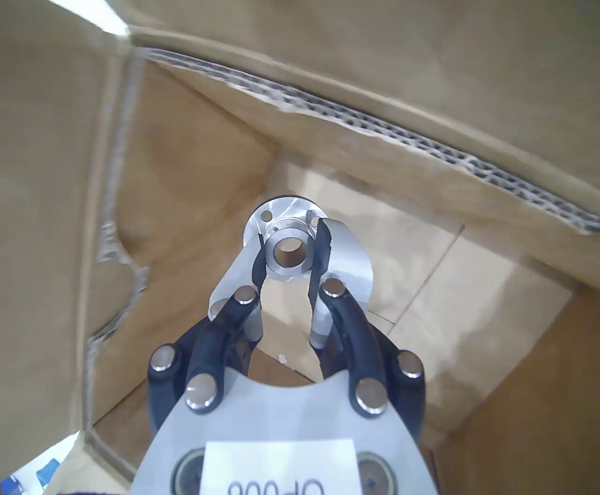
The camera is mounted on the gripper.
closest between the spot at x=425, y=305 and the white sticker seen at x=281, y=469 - the white sticker seen at x=281, y=469
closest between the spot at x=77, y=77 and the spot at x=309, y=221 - the spot at x=77, y=77
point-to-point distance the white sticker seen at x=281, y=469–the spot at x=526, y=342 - 26.2 centimetres
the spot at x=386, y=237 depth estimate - 19.7 centimetres
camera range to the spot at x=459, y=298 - 19.2 centimetres
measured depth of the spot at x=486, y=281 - 18.3 centimetres
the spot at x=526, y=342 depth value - 18.7 centimetres
